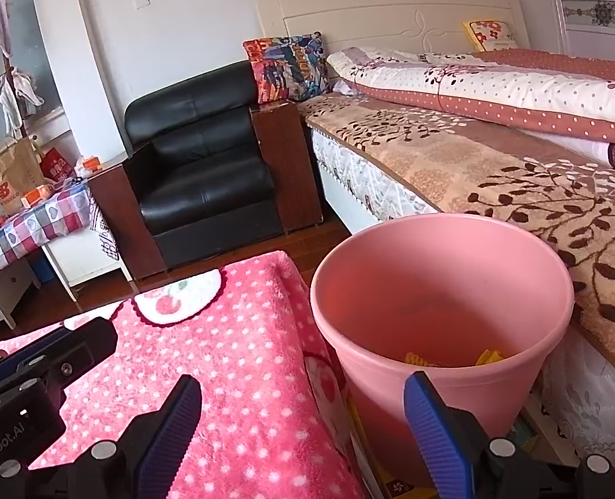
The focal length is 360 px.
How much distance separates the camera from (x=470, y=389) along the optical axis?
196 millimetres

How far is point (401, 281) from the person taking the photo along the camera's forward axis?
39.3cm

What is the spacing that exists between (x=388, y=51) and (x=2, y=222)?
7.098 feet

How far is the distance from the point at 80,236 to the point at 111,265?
212 millimetres

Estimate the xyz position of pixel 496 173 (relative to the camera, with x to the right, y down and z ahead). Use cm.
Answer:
(28.2, -12.0, 47.5)

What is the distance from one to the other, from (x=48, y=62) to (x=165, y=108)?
0.871 metres

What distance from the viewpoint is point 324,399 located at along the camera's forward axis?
1.042 feet

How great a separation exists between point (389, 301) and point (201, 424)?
24.5cm

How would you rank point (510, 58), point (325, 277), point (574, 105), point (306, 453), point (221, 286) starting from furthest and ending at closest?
point (510, 58) > point (574, 105) > point (221, 286) > point (325, 277) > point (306, 453)

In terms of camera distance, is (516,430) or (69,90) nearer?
(516,430)

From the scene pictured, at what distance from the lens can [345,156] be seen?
1.014 m

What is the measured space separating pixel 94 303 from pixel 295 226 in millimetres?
1022

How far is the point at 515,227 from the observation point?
1.024 feet

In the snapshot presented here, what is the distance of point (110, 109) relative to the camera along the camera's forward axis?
66.04 inches

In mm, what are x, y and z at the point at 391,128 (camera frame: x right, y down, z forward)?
(204, -302, 831)

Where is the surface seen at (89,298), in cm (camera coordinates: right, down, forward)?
(-107.8, 21.6, 151.7)

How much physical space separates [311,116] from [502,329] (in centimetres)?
115.6

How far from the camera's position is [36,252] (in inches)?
69.69

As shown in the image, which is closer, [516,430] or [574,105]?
[516,430]

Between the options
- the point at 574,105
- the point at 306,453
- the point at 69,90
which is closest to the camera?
the point at 306,453

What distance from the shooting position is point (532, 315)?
29.9 cm

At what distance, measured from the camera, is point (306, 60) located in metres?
1.628
